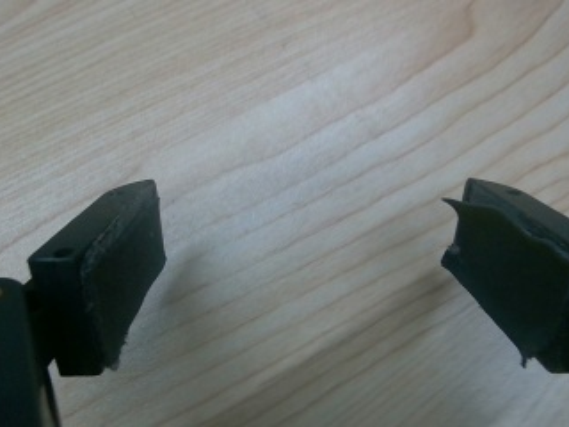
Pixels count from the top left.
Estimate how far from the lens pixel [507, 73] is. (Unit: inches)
5.2 inches
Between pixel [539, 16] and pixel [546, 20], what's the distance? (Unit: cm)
0.3 centimetres
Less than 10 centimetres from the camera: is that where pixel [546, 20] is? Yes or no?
no
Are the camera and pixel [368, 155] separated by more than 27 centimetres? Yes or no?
no
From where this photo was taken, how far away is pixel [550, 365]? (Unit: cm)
7.2 centimetres
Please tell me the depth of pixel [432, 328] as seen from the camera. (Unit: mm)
102 millimetres
